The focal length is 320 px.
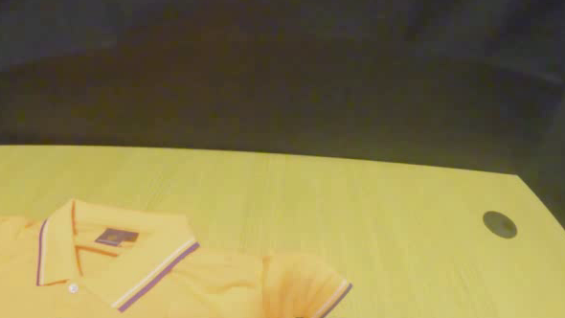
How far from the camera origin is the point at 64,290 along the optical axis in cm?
18.9

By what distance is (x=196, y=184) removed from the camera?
34.7 centimetres

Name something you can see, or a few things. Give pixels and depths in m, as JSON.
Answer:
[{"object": "striped collar", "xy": [123, 259], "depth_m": 0.235}, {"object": "wooden table", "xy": [439, 283], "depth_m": 0.232}]

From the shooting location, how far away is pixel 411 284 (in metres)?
0.23

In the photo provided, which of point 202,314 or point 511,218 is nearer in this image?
point 202,314

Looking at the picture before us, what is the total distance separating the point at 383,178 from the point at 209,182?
218mm

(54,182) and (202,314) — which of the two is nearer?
(202,314)

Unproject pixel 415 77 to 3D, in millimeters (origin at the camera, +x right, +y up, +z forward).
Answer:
(161, 119, 342)

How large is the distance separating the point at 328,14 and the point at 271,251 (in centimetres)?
28.5

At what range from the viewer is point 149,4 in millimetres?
294

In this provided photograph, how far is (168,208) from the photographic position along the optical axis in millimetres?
308

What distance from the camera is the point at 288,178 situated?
14.52 inches

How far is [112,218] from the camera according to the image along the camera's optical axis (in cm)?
28.2

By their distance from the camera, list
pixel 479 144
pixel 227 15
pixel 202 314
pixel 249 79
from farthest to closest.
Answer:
pixel 479 144
pixel 249 79
pixel 227 15
pixel 202 314

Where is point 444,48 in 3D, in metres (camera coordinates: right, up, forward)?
(0.193, 0.159, 0.313)

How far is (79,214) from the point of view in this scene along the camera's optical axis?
0.28 metres

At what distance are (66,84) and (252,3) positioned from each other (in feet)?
0.94

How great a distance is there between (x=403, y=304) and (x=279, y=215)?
6.21 inches
